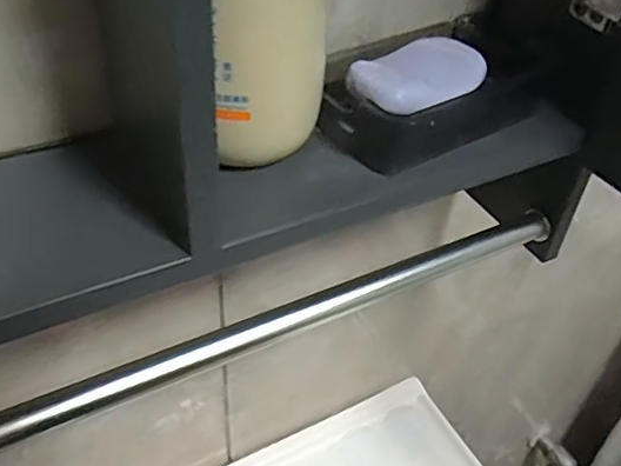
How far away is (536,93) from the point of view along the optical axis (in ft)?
1.34

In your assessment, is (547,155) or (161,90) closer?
(161,90)

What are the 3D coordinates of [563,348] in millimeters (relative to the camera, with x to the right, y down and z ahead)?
(426, 195, 1099)

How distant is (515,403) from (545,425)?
63 millimetres

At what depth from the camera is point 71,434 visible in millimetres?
537

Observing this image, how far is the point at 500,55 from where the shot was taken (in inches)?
16.57

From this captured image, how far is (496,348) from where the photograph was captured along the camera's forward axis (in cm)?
81.1

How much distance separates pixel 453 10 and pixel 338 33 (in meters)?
0.09

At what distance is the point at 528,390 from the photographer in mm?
1149

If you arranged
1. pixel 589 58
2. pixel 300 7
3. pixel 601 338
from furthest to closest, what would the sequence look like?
1. pixel 601 338
2. pixel 589 58
3. pixel 300 7

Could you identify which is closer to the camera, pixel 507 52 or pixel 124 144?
pixel 124 144

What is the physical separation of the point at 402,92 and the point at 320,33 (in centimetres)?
6.2

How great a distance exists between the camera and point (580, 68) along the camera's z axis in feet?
1.25

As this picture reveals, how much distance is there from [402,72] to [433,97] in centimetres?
2.3

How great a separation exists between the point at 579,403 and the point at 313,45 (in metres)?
1.04

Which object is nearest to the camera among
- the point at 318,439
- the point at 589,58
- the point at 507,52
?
the point at 589,58

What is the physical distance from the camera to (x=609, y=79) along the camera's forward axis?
0.37 metres

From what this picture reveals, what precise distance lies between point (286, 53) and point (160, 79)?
6.4cm

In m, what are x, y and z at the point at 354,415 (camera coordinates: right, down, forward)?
(0.049, 0.200, 0.732)

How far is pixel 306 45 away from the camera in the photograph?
312 mm

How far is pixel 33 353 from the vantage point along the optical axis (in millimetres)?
483

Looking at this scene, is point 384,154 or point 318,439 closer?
point 384,154

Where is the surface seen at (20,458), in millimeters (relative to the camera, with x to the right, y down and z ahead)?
(-217, 169, 519)
